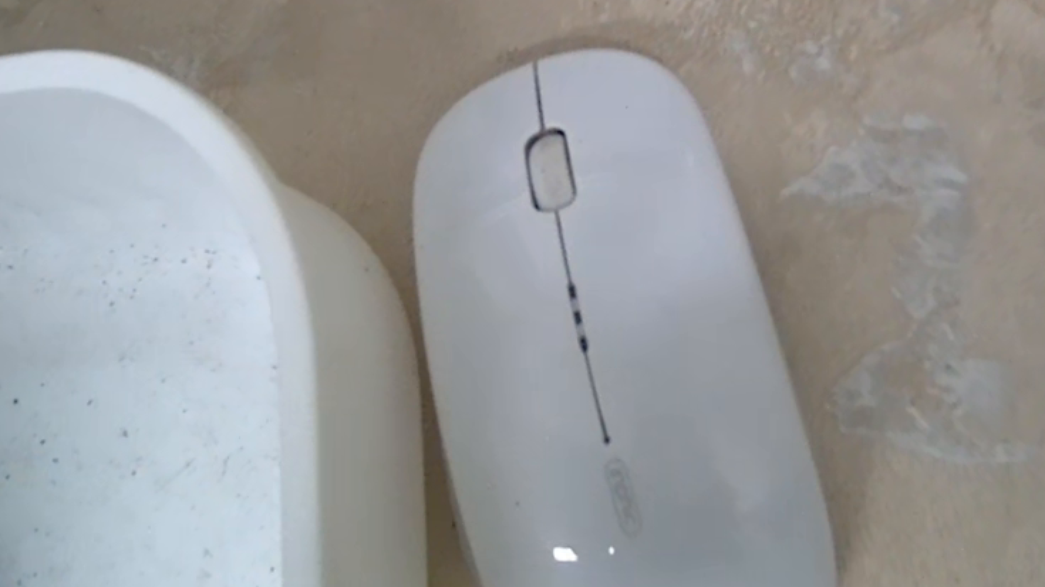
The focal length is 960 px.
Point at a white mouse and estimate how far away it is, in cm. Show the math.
Position in the image: (631, 468)
Edges: (443, 445), (777, 347)
Size in the image = √((777 - 443)² + (445 - 347)²) = 348 px
Physical size ≈ 5.7 cm
Depth = focal length · physical size / size in the image = 960 · 5.7 / 348 = 15.7 cm
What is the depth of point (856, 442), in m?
0.171
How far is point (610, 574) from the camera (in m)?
0.148
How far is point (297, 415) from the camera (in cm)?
12.6
